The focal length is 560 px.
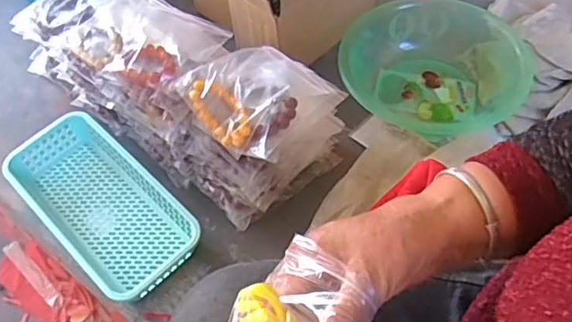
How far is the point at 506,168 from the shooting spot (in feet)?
1.165

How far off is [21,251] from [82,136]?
0.886 feet

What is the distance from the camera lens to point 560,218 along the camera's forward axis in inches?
13.56

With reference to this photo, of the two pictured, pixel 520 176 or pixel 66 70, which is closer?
pixel 520 176

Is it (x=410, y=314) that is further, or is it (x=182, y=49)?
(x=182, y=49)

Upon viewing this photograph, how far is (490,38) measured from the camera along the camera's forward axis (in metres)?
0.802

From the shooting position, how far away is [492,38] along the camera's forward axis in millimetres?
801

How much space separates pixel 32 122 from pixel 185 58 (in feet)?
0.943

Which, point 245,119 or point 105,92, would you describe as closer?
point 245,119

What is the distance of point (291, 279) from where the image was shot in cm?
35.5

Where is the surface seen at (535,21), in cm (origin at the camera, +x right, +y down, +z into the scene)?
(36.5, -20.5, 82.9)

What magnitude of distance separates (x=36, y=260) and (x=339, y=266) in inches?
27.31

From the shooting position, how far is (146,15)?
713mm

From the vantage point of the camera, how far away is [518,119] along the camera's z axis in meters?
0.737

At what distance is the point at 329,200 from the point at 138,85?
25.9 centimetres

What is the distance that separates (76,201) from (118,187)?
0.055 metres

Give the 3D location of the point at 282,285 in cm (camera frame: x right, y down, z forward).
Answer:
(-0.3, 7.9, 35.8)

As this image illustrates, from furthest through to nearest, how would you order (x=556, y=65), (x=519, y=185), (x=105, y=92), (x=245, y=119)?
(x=556, y=65), (x=105, y=92), (x=245, y=119), (x=519, y=185)

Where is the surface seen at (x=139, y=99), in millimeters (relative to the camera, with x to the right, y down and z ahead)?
(-168, -70, 636)

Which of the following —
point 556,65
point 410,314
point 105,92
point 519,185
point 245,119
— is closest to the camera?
point 519,185

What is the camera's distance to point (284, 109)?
2.072ft

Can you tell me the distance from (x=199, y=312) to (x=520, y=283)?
223 mm

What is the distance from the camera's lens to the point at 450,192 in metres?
0.356
